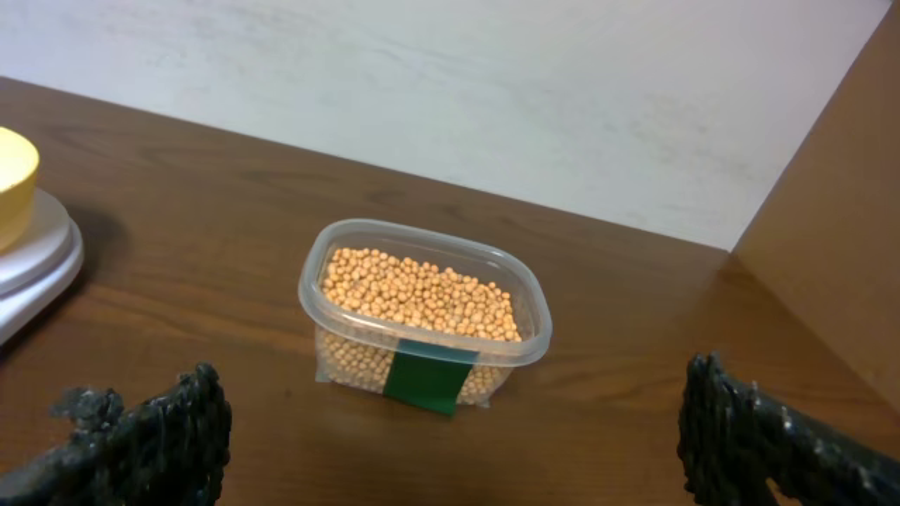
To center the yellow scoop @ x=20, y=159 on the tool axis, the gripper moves 25.8 centimetres left and 0.8 centimetres up.
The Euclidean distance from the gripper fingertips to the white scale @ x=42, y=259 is 28.8 centimetres.
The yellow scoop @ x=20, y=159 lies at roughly 27.3 centimetres from the camera.
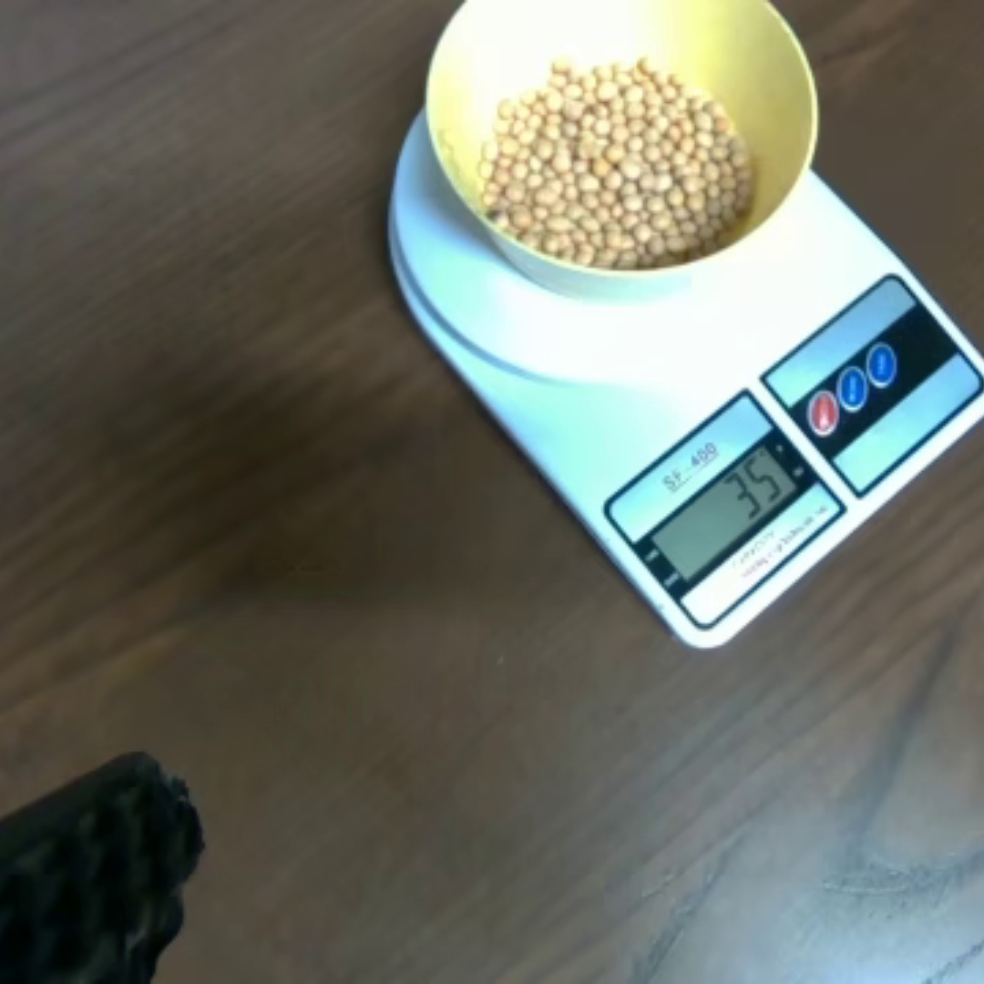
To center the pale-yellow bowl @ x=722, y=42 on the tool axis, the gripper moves 3.7 centimetres right and 7.7 centimetres up.
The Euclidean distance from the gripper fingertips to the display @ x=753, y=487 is 22.0 centimetres.
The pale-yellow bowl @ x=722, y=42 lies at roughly 29.7 centimetres from the camera.
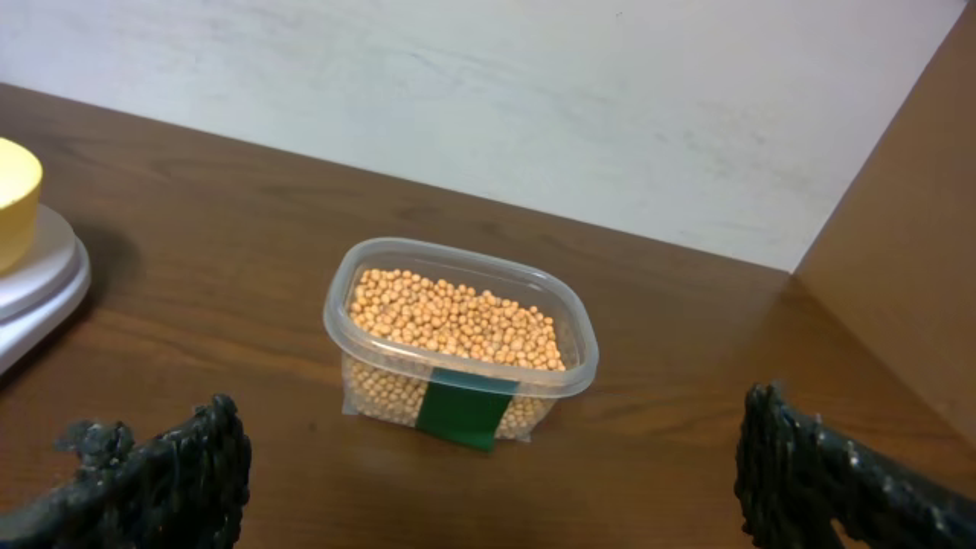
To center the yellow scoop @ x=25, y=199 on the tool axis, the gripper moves 23.4 centimetres left and 0.2 centimetres up.
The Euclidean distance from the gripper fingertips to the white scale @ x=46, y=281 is 28.8 centimetres.
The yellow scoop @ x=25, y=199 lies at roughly 24.9 centimetres from the camera.
